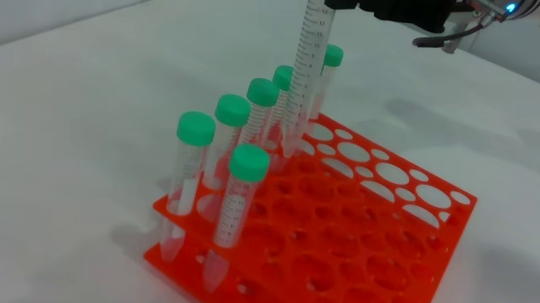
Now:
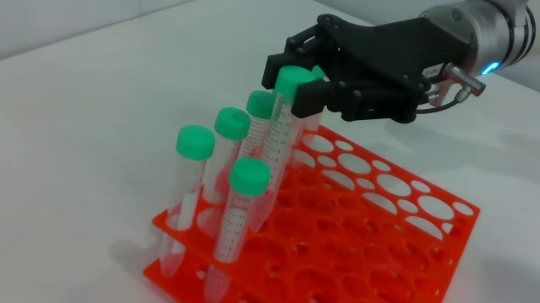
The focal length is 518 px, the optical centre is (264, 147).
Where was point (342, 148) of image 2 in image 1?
[342, 137]
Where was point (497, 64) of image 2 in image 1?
moved
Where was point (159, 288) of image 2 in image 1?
[159, 271]
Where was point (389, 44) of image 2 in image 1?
moved
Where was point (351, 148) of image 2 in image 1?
[350, 137]
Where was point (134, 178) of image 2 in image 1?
[134, 163]
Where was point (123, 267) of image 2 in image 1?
[124, 251]
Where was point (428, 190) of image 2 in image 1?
[426, 179]
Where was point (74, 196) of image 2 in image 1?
[75, 180]
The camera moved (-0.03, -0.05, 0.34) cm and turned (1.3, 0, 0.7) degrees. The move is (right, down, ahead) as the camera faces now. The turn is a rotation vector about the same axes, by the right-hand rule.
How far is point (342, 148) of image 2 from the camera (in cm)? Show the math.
Match in image 1: (342, 137)
Lens distortion: small
Corrected for the turn = (342, 137) rotated by (-1.3, 0, -0.7) degrees = (342, 148)
Shift in x = 342 - 342 = 0 px, too small to triangulate
Estimated depth ≈ 46.6 cm
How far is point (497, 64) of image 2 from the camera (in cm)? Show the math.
Match in image 1: it moved, so can't triangulate
Estimated depth ≈ 39.2 cm
